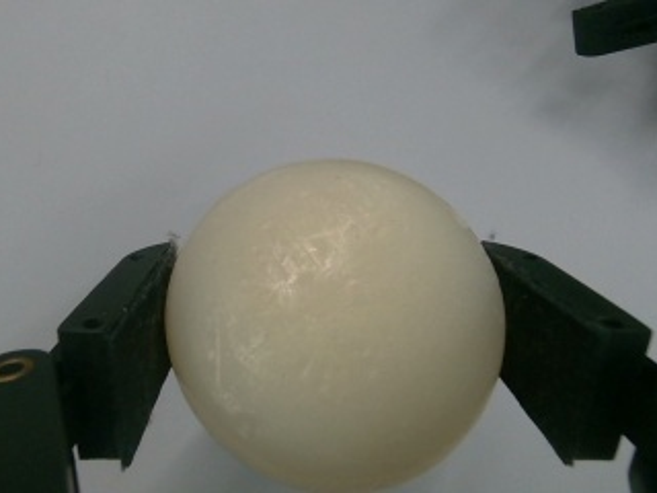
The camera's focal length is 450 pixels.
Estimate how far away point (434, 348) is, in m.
0.072
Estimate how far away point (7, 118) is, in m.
0.231
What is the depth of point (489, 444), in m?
0.155
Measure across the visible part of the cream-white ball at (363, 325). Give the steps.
Real span ~ 6.1 cm
Endpoints: (167, 325), (504, 325)
Span in the image = 504 - 167 = 337 px
